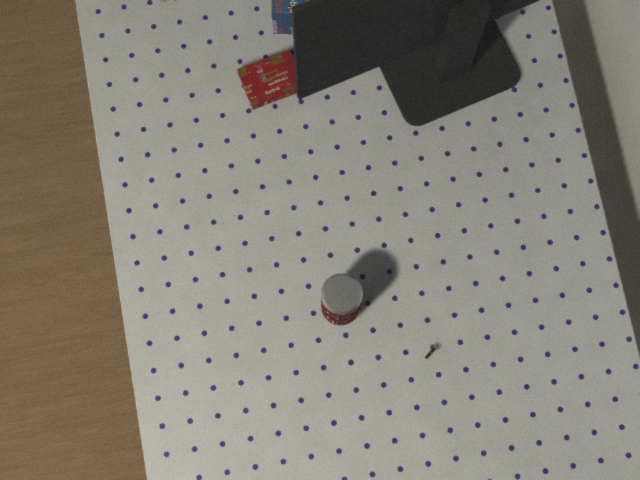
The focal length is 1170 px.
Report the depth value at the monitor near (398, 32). Maybe 1.78 m.
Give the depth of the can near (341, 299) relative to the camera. Estimated at 1.83 m.
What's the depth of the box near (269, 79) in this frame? It's 2.01 m away.
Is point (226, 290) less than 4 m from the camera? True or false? True.
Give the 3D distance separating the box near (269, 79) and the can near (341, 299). Roughly 0.43 m in a straight line.
